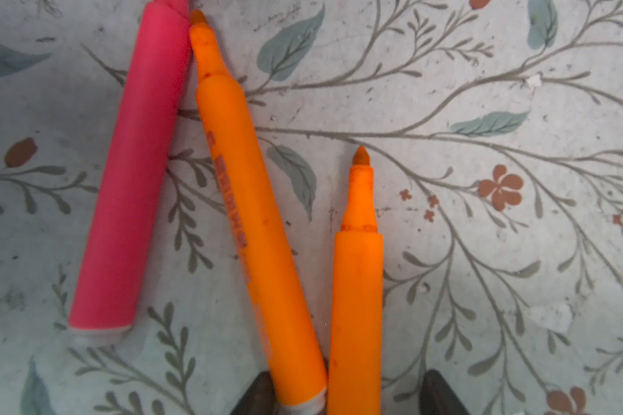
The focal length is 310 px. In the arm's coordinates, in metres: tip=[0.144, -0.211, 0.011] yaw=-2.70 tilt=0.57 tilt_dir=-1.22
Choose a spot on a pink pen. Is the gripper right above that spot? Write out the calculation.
Pink pen: pixel (121, 228)
Where the gripper would land: (345, 391)
Error right in the picture ≈ -0.065 m
Error up in the picture ≈ 0.047 m
Picture right, in the arm's axes = (cos(yaw), sin(yaw)) = (cos(-2.70), sin(-2.70)) = (-0.904, -0.427)
Picture up, in the arm's axes = (-sin(yaw), cos(yaw)) = (0.427, -0.904)
Move = error right × picture right + error up × picture up = -0.065 × (-0.904, -0.427) + 0.047 × (0.427, -0.904) = (0.079, -0.015) m
Goal = tip + move = (0.144, -0.211) + (0.079, -0.015) = (0.223, -0.226) m
Length of the move = √(0.079² + (-0.015)²) = 0.080 m
Lined up (within 0.02 m)? 0.080 ≥ 0.02, so no
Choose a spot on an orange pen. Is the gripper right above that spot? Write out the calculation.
Orange pen: pixel (357, 281)
Where the gripper would land: (345, 391)
Error right in the picture ≈ 0.003 m
Error up in the picture ≈ 0.033 m
Picture right, in the arm's axes = (cos(yaw), sin(yaw)) = (cos(-2.70), sin(-2.70)) = (-0.904, -0.427)
Picture up, in the arm's axes = (-sin(yaw), cos(yaw)) = (0.427, -0.904)
Move = error right × picture right + error up × picture up = 0.003 × (-0.904, -0.427) + 0.033 × (0.427, -0.904) = (0.011, -0.031) m
Goal = tip + move = (0.144, -0.211) + (0.011, -0.031) = (0.155, -0.242) m
Length of the move = √(0.011² + (-0.031)²) = 0.033 m
Lined up (within 0.02 m)? 0.033 ≥ 0.02, so no
